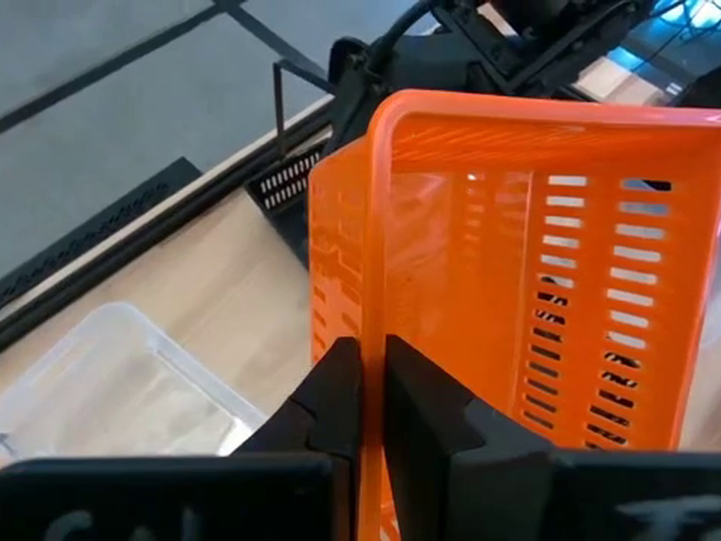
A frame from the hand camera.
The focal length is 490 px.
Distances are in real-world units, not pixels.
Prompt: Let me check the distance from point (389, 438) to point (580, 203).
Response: In the real scene, point (389, 438) and point (580, 203) are separated by 0.133 m, point to point.

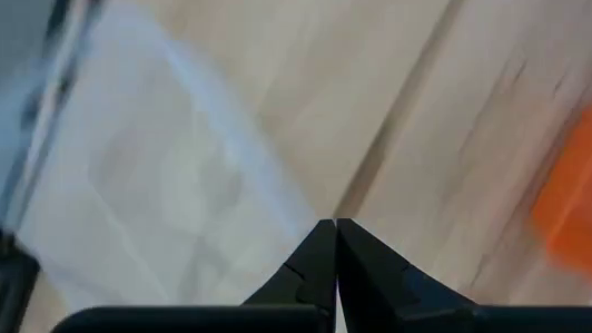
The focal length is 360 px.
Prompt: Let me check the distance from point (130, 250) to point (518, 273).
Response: In the real scene, point (130, 250) and point (518, 273) are separated by 0.286 m, point to point.

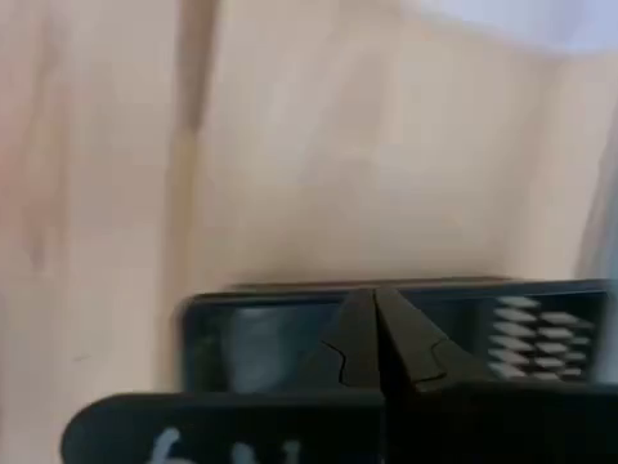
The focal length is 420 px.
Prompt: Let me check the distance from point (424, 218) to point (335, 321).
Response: In the real scene, point (424, 218) and point (335, 321) are separated by 0.128 m, point to point.

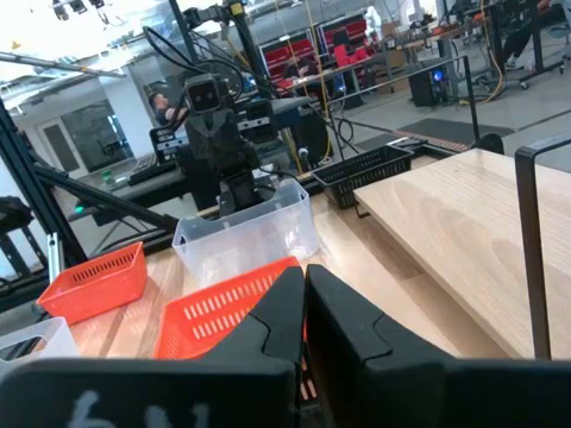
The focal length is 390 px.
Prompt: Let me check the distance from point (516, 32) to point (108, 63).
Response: In the real scene, point (516, 32) and point (108, 63) are separated by 3.693 m, point to point.

